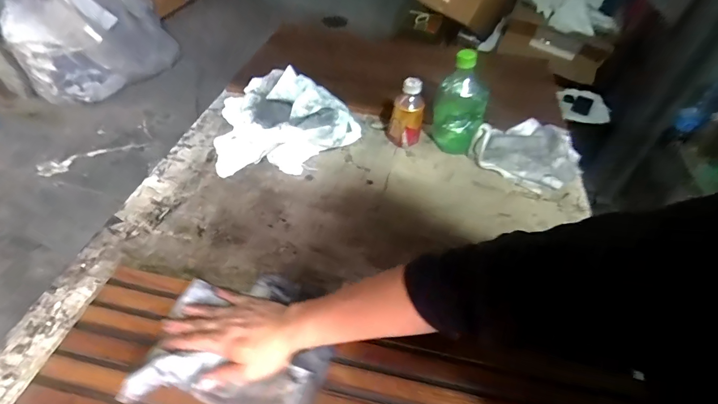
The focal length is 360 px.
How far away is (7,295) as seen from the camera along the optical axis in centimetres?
128.3

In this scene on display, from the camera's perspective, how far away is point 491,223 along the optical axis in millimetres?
618

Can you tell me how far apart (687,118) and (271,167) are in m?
1.872

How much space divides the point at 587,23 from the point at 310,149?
2422mm

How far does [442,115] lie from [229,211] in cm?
43.9

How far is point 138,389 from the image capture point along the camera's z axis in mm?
371

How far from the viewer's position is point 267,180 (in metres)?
0.647

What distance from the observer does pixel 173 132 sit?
220.9 centimetres

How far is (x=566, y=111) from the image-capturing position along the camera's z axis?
2124mm

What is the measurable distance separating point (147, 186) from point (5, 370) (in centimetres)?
30.7

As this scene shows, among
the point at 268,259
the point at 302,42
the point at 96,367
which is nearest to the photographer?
the point at 96,367

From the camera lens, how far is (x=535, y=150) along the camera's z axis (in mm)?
733

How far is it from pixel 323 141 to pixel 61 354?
47.1cm

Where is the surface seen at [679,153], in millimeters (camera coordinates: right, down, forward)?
(1490, -226, 1657)

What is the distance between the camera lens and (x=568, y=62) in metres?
2.257

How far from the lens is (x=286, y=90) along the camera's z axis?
73.7cm

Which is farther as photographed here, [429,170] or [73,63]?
[73,63]

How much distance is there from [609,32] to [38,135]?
3.446 metres

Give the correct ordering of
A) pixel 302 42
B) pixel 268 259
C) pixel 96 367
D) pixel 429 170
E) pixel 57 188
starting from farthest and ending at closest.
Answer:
1. pixel 57 188
2. pixel 302 42
3. pixel 429 170
4. pixel 268 259
5. pixel 96 367

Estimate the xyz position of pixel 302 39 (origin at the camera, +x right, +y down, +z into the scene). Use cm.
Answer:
(-16.5, -47.7, 104.9)

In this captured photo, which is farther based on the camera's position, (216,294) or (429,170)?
(429,170)

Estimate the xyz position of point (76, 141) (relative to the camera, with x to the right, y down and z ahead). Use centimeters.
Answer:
(-159.7, -34.3, 201.5)

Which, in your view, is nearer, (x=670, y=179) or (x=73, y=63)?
(x=670, y=179)
